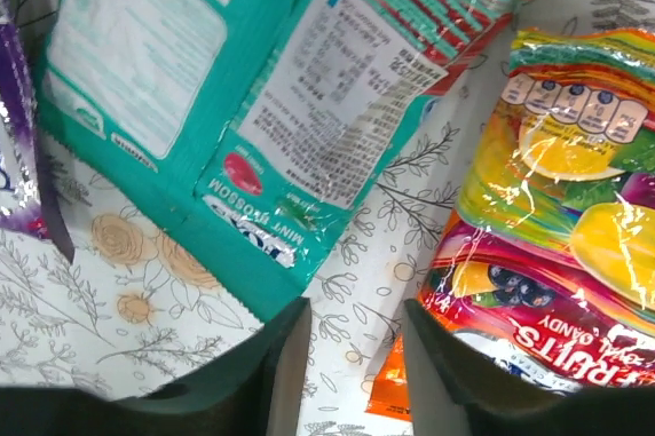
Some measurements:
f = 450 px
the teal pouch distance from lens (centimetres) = 14.9
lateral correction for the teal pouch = left
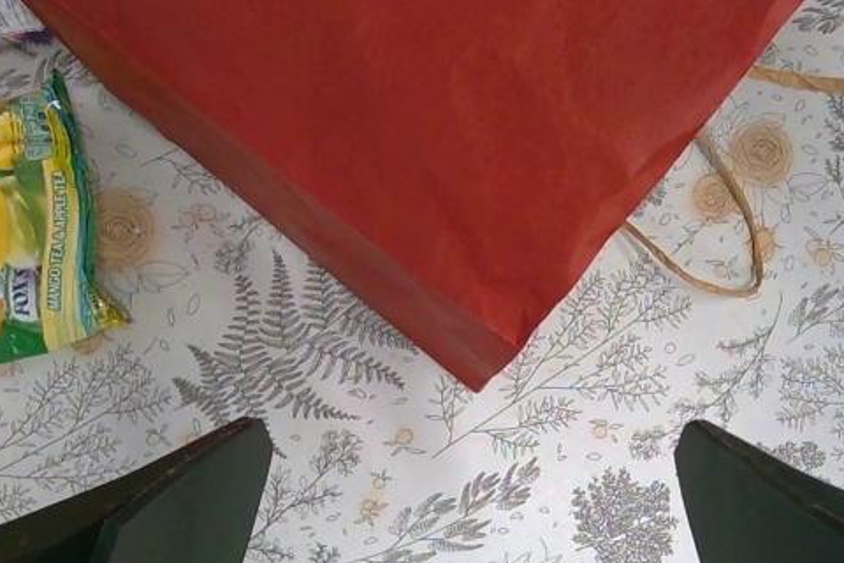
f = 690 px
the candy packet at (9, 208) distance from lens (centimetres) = 32.5
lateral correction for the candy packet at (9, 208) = left
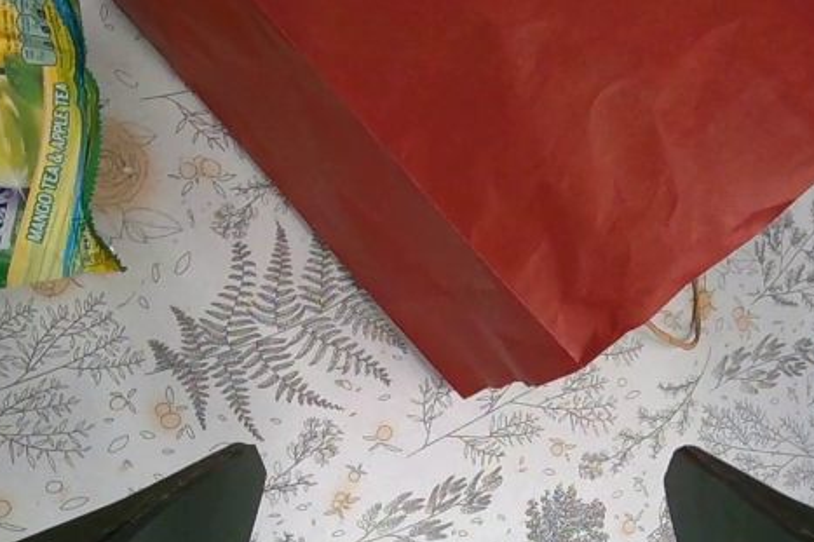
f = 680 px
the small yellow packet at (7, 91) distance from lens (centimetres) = 27.5
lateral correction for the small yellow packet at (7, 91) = left
